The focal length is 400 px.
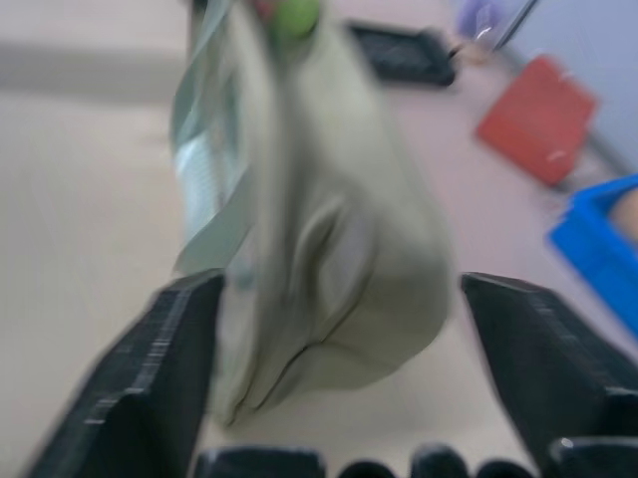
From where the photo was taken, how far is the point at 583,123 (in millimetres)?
512

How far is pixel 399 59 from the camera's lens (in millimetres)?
482

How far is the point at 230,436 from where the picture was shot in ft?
0.675

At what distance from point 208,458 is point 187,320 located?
0.085 feet

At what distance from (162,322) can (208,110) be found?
175 millimetres

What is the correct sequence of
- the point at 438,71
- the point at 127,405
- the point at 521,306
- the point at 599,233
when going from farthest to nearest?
the point at 438,71, the point at 599,233, the point at 521,306, the point at 127,405

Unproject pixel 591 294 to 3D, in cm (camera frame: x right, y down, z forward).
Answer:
(26.5, 5.2, 37.7)

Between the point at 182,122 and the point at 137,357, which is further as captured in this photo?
the point at 182,122

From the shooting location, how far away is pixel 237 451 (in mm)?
54

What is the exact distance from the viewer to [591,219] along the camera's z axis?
0.355m

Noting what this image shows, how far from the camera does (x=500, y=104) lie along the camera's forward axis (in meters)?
0.470

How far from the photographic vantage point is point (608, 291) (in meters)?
0.361

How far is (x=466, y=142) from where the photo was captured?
47.1cm

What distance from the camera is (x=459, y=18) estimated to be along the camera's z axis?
1.954 feet

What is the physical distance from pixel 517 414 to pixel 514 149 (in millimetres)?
448

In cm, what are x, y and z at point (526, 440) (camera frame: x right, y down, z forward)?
(4.1, 3.9, 7.6)

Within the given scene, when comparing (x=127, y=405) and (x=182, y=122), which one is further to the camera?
(x=182, y=122)

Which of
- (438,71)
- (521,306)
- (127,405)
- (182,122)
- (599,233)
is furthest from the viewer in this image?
(438,71)

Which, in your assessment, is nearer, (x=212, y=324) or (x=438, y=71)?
(x=212, y=324)

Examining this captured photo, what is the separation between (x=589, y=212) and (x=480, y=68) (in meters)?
0.345

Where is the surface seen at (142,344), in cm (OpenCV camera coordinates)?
(-2.9, 1.7, 6.4)

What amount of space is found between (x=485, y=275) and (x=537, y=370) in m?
0.032
